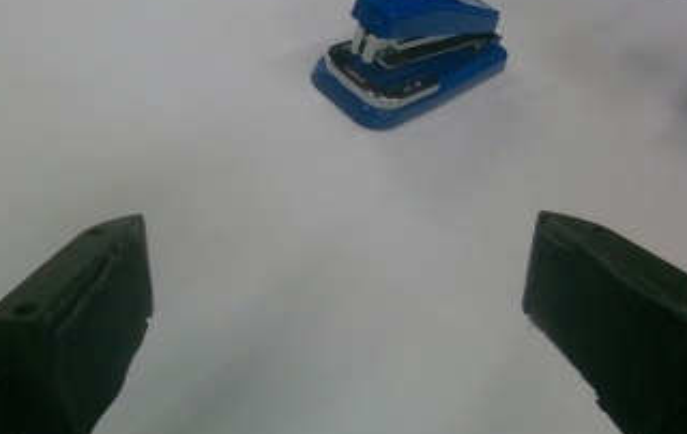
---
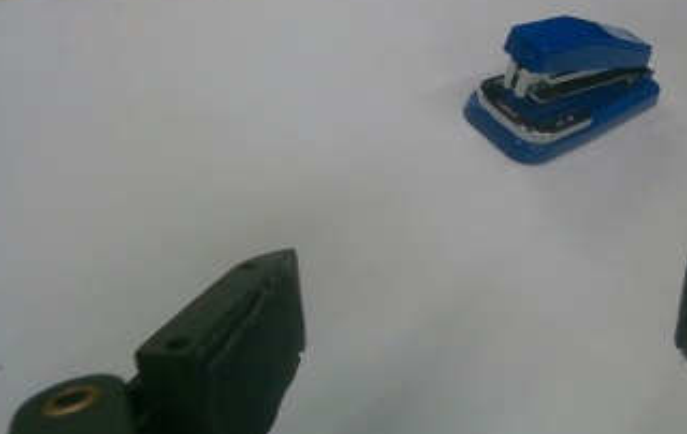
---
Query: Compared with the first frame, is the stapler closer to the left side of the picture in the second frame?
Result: No
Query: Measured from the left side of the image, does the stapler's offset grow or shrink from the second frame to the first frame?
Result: Shrink
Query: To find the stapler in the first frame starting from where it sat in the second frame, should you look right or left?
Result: Left
